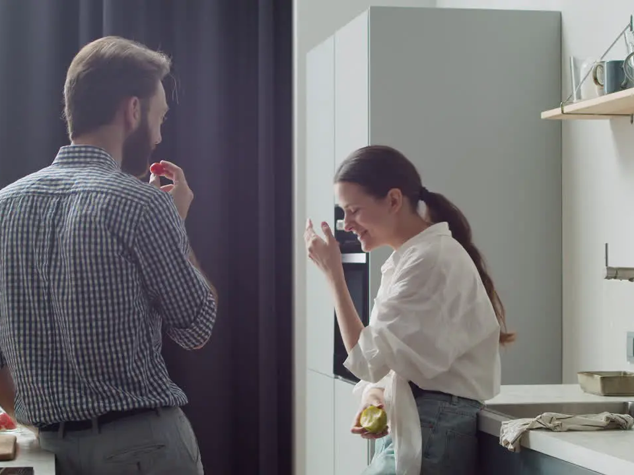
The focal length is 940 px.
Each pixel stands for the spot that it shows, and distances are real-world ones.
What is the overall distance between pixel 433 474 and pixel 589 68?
1.26m

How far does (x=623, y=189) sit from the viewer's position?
2.71 m

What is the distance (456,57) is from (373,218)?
1079mm

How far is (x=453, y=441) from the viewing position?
6.79 ft

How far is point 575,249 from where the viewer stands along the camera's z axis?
3016 millimetres

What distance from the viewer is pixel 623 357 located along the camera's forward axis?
8.76 feet

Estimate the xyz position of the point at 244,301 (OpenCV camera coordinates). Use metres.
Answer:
(-0.34, 0.30, 4.36)

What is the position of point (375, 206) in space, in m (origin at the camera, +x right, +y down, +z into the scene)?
(0.14, -0.07, 2.22)

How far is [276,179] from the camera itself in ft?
14.4

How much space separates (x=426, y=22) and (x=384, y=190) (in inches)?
42.3

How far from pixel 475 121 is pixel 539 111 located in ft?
0.72

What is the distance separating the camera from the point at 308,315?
3.83m

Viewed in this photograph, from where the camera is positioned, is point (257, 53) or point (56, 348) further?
point (257, 53)

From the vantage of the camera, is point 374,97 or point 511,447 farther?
point 374,97

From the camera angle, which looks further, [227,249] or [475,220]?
[227,249]

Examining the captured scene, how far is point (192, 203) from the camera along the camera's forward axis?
4.25 m

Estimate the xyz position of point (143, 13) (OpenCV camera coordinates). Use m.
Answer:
(-0.78, -1.01, 4.24)

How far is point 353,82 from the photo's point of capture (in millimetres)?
3249

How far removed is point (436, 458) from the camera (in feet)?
6.63

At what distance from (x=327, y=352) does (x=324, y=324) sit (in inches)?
4.2

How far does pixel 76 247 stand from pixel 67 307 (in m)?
0.10

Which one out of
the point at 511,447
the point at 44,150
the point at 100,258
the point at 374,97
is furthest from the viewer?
the point at 44,150

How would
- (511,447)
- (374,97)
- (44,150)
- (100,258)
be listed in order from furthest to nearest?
(44,150) → (374,97) → (511,447) → (100,258)
